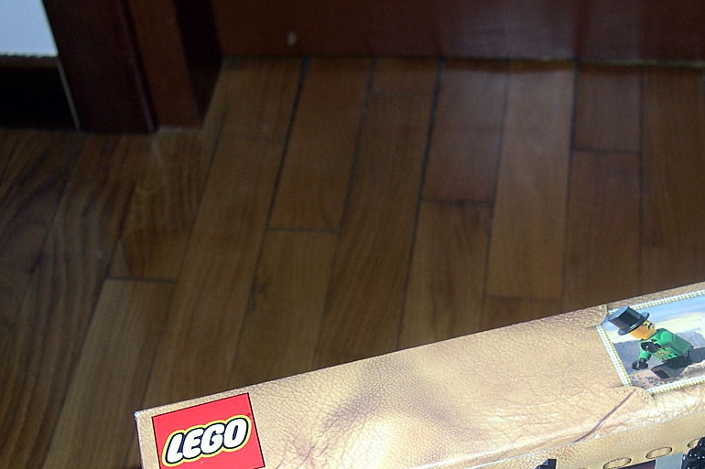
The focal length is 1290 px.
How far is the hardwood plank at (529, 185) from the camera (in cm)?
105.7
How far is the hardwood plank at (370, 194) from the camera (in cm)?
103.6
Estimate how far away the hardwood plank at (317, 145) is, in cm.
108.2
